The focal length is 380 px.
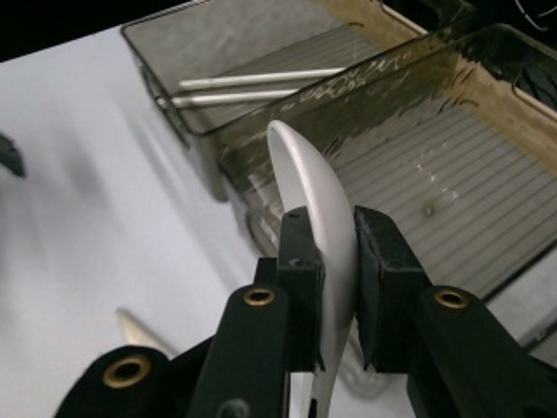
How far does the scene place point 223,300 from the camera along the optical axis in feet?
0.838

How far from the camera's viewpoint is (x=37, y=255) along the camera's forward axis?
0.943 ft

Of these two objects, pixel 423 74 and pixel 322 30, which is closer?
pixel 423 74

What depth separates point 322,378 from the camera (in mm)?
82

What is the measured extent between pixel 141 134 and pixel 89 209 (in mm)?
85

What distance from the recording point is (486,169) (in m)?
0.306

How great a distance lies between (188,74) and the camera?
0.378 m

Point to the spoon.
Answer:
(310, 178)

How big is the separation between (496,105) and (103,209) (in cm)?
34.6

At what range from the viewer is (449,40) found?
297 millimetres

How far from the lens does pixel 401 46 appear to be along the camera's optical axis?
0.916ft

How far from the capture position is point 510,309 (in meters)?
0.236

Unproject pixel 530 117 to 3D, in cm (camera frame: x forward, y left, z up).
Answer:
(30.5, -21.0, 7.6)

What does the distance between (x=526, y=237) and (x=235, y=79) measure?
0.290 metres

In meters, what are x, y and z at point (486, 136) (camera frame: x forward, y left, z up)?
(0.327, -0.185, 0.064)

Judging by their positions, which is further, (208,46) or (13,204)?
(208,46)

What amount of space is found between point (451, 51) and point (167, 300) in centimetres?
28.6

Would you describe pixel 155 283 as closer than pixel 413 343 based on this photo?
No
